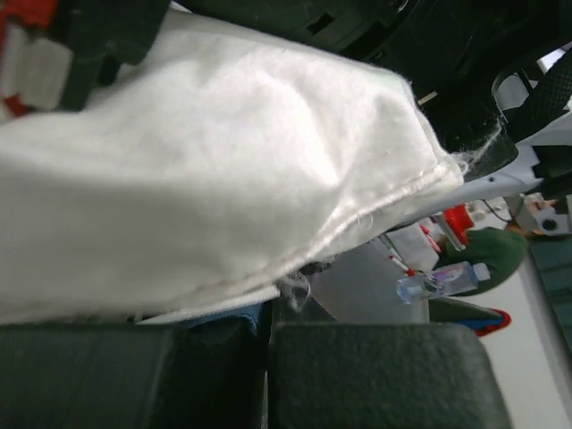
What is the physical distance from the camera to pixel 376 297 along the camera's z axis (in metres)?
0.691

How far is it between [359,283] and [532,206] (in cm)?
35.6

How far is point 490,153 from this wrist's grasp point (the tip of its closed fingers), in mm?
106

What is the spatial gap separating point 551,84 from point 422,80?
0.092 m

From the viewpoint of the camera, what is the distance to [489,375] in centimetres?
3.1

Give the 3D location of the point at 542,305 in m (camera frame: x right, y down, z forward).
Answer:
(1.485, 0.503, 2.028)

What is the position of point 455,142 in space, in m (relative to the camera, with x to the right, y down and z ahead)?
(0.067, -0.031, 0.141)

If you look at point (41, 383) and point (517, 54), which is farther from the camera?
point (517, 54)

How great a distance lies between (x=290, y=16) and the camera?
0.260ft

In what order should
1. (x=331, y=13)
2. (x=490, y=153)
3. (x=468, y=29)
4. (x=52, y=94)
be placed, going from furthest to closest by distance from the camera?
1. (x=490, y=153)
2. (x=468, y=29)
3. (x=331, y=13)
4. (x=52, y=94)

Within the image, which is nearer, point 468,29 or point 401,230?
point 468,29

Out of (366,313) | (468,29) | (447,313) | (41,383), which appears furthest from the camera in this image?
(447,313)

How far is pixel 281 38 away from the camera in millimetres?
83

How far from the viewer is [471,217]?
1.257 metres

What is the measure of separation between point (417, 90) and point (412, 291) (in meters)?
0.711

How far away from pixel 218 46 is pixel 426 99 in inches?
3.55

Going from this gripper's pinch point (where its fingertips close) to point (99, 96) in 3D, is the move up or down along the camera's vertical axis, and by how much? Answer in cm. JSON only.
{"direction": "up", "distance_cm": 4.1}

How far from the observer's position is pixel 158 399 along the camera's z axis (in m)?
0.030

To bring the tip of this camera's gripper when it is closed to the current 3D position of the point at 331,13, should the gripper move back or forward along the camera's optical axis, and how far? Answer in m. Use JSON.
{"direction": "back", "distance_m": 0.067}

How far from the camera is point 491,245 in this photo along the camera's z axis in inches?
57.89

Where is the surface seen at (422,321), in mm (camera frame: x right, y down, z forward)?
(310, 238, 813)

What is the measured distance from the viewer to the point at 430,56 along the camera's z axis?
0.113m

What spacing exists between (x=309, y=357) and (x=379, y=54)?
0.313 ft

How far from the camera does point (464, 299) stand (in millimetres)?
1528

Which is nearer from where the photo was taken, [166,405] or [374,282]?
[166,405]

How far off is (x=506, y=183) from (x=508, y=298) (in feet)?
6.264

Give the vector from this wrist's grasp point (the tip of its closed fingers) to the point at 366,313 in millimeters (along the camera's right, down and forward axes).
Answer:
(149, 153, 491)
